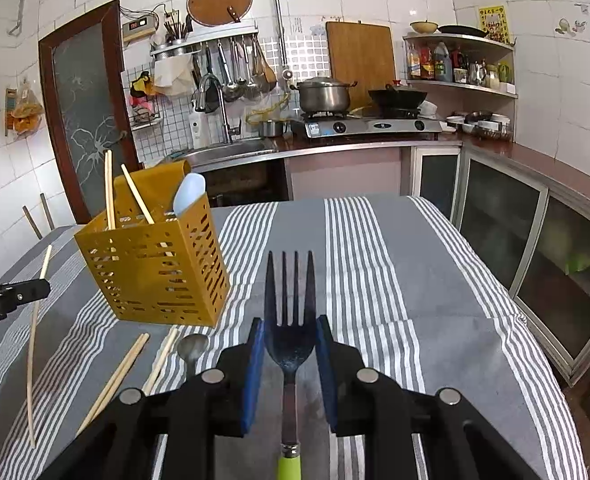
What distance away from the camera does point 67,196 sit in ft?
4.53

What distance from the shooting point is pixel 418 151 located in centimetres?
110.8

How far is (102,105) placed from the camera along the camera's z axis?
1195 mm

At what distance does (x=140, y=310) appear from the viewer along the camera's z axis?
277 mm

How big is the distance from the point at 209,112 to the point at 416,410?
4.939 feet

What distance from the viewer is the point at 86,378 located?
8.17 inches

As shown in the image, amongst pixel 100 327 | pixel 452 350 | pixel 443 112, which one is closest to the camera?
pixel 452 350

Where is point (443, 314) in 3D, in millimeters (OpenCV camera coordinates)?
(152, 74, 244)

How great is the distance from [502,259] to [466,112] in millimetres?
1148

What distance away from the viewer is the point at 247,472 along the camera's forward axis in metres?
0.14

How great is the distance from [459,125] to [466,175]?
519mm

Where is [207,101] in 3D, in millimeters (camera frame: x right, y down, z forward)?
(-439, -713, 1234)

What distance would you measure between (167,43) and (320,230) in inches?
55.04

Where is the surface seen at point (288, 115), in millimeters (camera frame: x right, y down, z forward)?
(-34, -698, 1434)

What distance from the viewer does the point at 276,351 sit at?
11.1cm

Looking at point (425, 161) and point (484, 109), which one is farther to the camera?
point (484, 109)

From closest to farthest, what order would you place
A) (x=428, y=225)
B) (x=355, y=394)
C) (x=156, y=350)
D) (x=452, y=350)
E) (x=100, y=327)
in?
(x=355, y=394), (x=452, y=350), (x=156, y=350), (x=100, y=327), (x=428, y=225)

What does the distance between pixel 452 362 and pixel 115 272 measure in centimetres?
34.6

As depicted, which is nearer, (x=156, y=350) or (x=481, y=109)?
(x=156, y=350)

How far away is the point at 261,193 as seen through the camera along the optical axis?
1.28m

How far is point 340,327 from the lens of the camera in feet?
0.84

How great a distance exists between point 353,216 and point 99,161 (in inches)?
65.20

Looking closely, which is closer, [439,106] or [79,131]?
[79,131]
